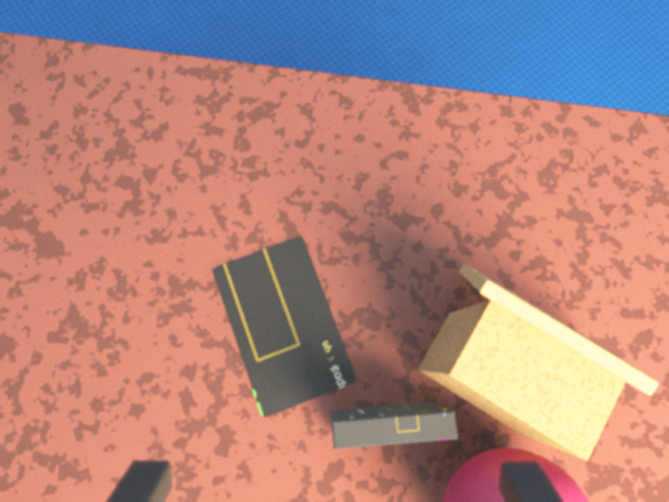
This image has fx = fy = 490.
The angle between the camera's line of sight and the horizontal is 78 degrees.
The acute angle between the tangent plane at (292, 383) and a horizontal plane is 0 degrees.
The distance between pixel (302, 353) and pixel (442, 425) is 8.3 centimeters.
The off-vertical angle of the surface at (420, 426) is 90 degrees.
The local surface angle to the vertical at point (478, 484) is 25 degrees.
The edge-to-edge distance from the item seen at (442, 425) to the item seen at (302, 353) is 0.9 centimeters.
